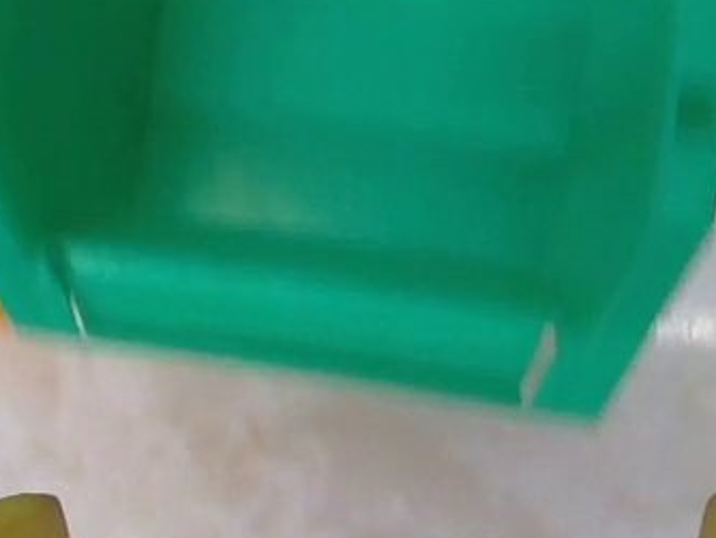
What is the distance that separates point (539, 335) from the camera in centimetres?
15.3

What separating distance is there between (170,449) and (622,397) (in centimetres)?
10.9

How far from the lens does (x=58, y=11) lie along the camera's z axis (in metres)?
0.147

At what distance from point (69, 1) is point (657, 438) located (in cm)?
15.6

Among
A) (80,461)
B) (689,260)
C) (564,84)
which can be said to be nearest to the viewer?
(689,260)

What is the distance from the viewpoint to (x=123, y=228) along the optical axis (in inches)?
6.87

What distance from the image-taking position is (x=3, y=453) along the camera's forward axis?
0.214m

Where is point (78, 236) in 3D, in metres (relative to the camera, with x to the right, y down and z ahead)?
(-0.053, -0.006, 0.161)

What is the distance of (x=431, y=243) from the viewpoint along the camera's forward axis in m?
0.196

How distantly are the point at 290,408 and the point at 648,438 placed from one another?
0.276 ft

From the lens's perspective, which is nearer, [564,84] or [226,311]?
[226,311]

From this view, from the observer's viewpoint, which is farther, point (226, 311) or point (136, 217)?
point (136, 217)

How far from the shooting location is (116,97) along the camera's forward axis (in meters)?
0.178

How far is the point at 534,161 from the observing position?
0.192 m

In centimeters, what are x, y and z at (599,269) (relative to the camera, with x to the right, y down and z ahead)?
(4.1, 0.0, 14.3)

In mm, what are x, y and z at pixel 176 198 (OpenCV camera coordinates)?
(-42, -17, 198)

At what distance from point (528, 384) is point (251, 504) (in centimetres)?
8.2

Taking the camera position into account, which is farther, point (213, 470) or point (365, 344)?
point (213, 470)

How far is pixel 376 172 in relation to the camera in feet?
0.642

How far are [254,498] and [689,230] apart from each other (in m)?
0.130

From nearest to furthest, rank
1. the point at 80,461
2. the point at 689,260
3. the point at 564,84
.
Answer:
the point at 689,260 → the point at 564,84 → the point at 80,461

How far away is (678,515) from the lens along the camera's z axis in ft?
0.644

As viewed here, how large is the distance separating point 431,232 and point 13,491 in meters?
0.122
